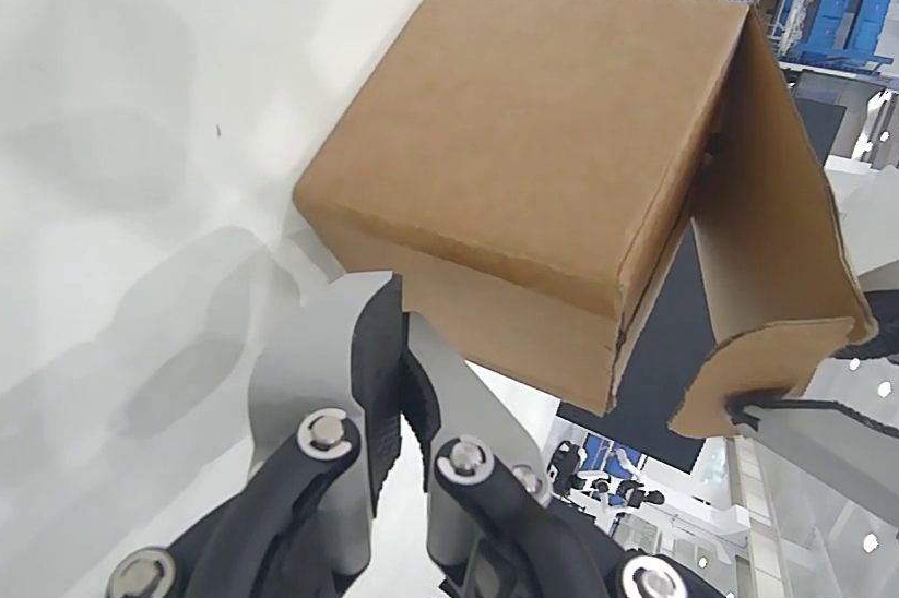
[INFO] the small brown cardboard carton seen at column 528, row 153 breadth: 4.8 in.
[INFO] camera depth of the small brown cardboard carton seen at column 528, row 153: 4.3 in.
